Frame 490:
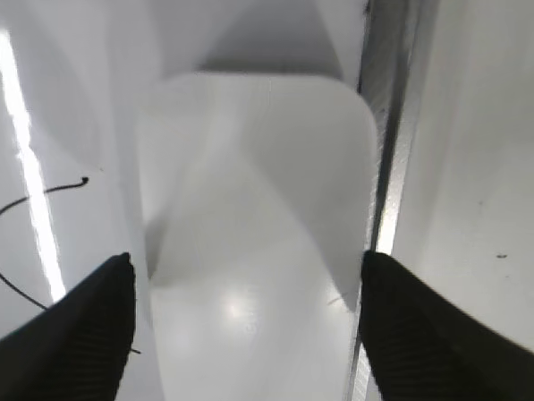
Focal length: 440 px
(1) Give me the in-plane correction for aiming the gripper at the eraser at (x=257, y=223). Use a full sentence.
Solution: The gripper is lined up with the eraser at (x=257, y=223) once it moves 3mm right and 13mm up.
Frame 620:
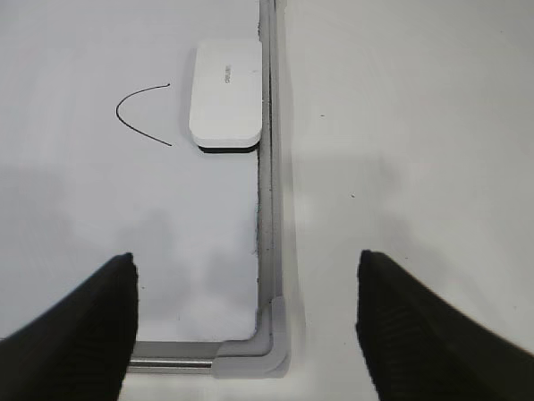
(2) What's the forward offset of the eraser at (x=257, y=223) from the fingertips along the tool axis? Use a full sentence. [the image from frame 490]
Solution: Along the tool axis, the eraser at (x=257, y=223) sits beyond the tool tip by 9mm.
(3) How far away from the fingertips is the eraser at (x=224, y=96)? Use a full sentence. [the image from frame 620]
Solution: Distance from the claw tips to the eraser at (x=224, y=96) is estimated at 285mm.
